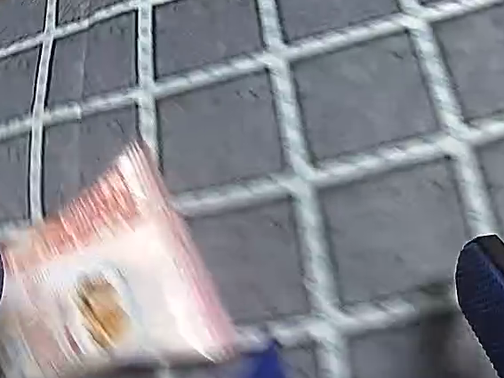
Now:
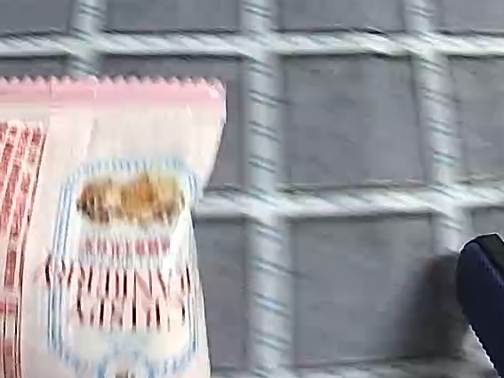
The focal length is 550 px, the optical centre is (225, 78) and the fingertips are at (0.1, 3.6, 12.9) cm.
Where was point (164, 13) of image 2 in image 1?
[364, 131]
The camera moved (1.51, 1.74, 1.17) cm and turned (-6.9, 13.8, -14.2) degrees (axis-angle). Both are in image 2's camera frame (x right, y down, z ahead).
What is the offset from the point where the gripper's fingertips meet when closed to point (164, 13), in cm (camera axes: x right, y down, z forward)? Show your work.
Same point in image 1: (364, 131)
Lens distortion: small
Corrected for the turn = (364, 131) rotated by (6.9, -13.8, 14.2) degrees = (221, 80)
Shift in y = 80 - 13 = 67 px
Pixels from centre = 80 - 78 = 2 px
Depth = (focal length · move down - pixels from centre · move ahead) / shift = (550 · 1.74 - 2 · 1.17) / 67 = (957 - 2.34) / 67 = 954.66 / 67 = 14.2 cm
Right of the camera = (x - centre x) · depth / focal length = (164 - 225) · 14.2 / 550 = -1.6 cm
Down from the camera = (y - centre y) · depth / focal length = (13 - 78) · 14.2 / 550 = -1.7 cm
From the fingertips = (right, down, depth) - fingertips = (-1.6, -1.7, 14.2) - (0.1, 3.6, 12.9) = (-1.7, -5.3, 1.3) cm
Between the fingers? no
